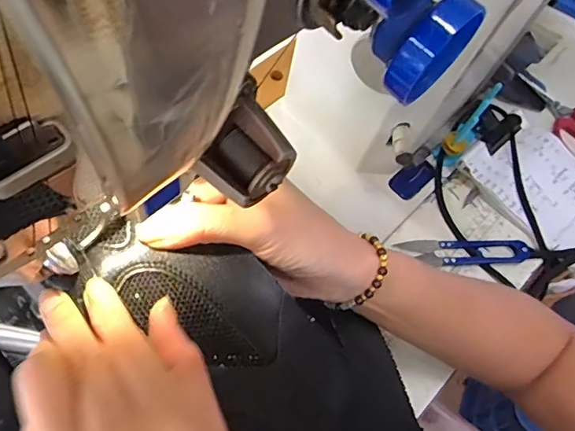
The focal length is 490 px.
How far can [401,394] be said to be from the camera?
0.324 metres

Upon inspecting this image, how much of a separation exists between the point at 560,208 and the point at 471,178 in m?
0.088

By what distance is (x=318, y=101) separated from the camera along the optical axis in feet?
1.498

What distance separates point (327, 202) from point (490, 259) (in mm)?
159

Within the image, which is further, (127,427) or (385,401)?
(385,401)

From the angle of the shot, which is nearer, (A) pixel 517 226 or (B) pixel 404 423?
(B) pixel 404 423

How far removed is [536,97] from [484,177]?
0.163m

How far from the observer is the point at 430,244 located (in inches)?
18.12

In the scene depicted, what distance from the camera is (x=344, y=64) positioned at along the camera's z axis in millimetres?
392

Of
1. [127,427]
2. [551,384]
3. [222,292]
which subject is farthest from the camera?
[551,384]

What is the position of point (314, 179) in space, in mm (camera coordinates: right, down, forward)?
(26, -35, 484)

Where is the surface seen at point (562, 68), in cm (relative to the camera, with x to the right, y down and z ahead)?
(35.5, -19.0, 64.4)

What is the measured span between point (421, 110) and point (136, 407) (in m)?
0.324

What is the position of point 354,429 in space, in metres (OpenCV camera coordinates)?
(0.040, 0.129, 0.296)

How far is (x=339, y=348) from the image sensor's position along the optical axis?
317 mm

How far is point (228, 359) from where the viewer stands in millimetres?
221

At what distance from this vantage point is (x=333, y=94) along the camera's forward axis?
0.431m

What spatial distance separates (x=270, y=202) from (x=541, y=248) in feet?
1.110

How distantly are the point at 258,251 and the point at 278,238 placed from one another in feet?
0.038

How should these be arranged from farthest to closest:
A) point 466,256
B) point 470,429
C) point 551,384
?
1. point 470,429
2. point 466,256
3. point 551,384

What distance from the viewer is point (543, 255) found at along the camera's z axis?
457mm

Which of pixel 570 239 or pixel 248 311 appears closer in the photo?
pixel 248 311

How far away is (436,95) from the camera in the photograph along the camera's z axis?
38.4 centimetres
